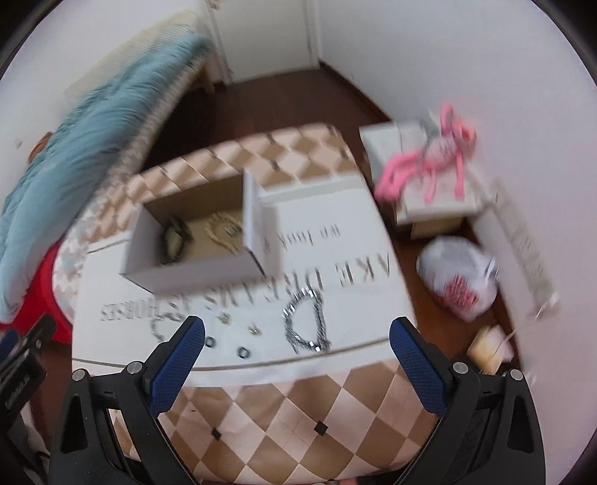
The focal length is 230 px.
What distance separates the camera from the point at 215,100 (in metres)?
1.549

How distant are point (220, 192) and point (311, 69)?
2201 millimetres

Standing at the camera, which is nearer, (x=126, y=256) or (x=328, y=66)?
(x=126, y=256)

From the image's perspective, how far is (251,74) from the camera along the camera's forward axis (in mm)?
1670

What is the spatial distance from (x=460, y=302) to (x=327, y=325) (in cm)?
47.6

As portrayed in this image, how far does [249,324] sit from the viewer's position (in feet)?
0.835

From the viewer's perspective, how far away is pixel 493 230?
0.555 metres

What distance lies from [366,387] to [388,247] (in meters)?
0.174

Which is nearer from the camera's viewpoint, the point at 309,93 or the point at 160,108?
the point at 160,108

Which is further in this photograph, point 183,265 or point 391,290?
point 391,290

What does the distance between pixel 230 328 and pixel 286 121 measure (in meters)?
1.312

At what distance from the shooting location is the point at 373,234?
29.2cm

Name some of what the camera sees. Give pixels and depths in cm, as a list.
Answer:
- box (193, 269): 23.4 cm

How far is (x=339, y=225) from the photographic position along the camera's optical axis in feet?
0.995

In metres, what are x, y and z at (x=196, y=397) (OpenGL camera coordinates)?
(-0.120, -0.171, -0.216)

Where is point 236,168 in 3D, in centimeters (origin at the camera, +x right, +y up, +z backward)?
(-10.9, 15.2, -38.2)

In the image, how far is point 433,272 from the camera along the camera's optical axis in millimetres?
605

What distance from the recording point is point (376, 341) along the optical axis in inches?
9.06
